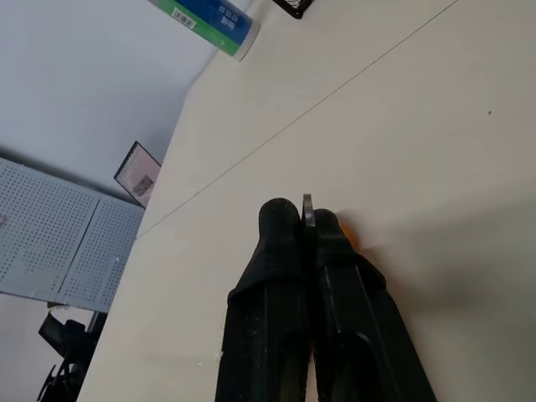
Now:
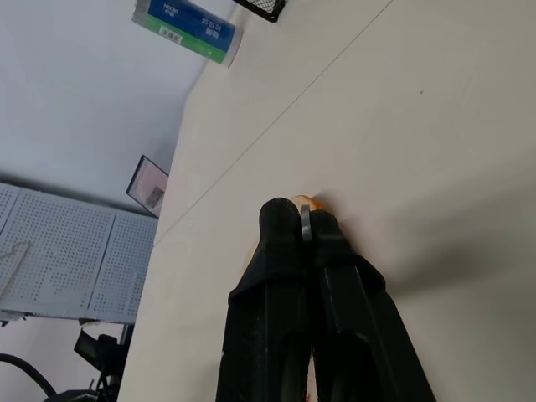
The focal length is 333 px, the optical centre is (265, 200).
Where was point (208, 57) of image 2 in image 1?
[220, 47]
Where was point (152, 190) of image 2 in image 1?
[141, 178]
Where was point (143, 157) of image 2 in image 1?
[136, 143]
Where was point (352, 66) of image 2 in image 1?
[391, 75]
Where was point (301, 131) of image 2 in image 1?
[322, 140]
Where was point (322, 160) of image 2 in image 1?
[347, 175]
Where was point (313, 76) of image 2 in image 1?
[341, 81]
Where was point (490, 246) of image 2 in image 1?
out of view
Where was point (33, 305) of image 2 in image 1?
[1, 282]
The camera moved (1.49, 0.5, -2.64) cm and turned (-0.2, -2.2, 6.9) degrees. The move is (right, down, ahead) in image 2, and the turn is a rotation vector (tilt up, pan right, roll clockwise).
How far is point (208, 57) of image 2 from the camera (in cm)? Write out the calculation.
In image 1: (220, 47)
Lens distortion: small
With the camera's turn undone = (220, 47) rotated by (0.2, 2.2, -6.9) degrees = (215, 52)
Disparity in x = 215 - 208 = 7 px, too small to triangulate
Depth ≈ 51.5 cm
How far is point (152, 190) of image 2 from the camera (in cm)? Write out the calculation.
In image 1: (141, 178)
Lens distortion: small
With the camera's turn undone = (141, 178) rotated by (0.2, 2.2, -6.9) degrees = (154, 191)
Disparity in x = 154 - 152 = 2 px, too small to triangulate
Depth ≈ 114.3 cm
